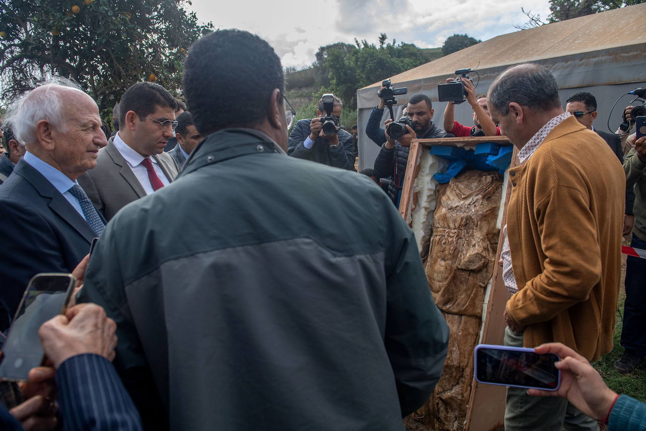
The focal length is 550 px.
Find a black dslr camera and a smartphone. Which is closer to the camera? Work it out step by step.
Black dslr camera: at (329, 117), depth ≈ 270.9 cm
Smartphone: at (516, 367), depth ≈ 98.8 cm
Compare the depths: 98.8 < 270.9
Answer: smartphone
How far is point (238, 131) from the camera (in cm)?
87.3
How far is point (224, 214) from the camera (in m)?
0.816
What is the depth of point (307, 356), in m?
0.823
